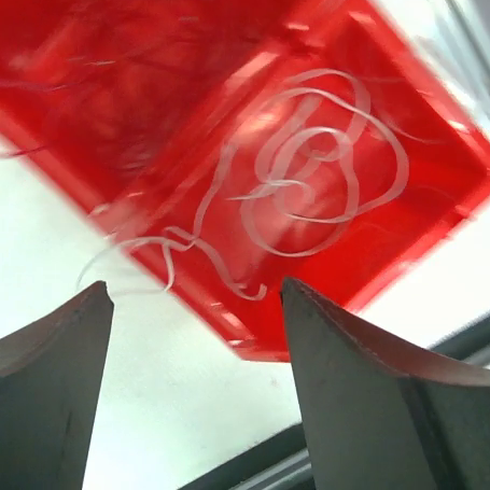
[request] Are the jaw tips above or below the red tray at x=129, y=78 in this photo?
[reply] below
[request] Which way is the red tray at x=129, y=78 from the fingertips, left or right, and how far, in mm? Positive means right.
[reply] -42
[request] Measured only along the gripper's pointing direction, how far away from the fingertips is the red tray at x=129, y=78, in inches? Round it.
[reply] 6
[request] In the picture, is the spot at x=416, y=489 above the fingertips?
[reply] no
